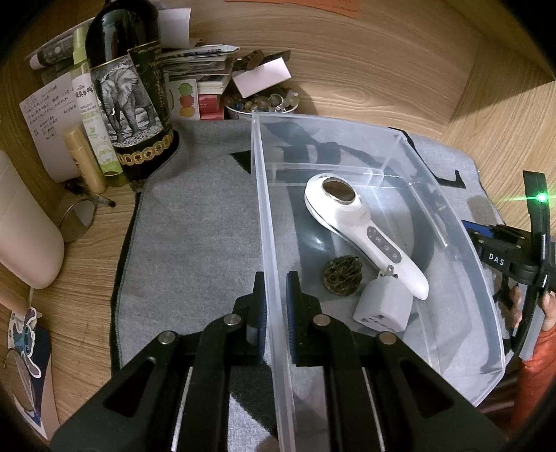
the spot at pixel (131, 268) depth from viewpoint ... 0.155 meters.
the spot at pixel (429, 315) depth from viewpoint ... 0.153 meters.
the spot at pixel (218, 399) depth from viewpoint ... 0.041 meters.
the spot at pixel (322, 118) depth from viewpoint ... 0.177 meters.
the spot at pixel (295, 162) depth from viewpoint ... 0.214 meters.
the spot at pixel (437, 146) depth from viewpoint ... 0.332 meters.
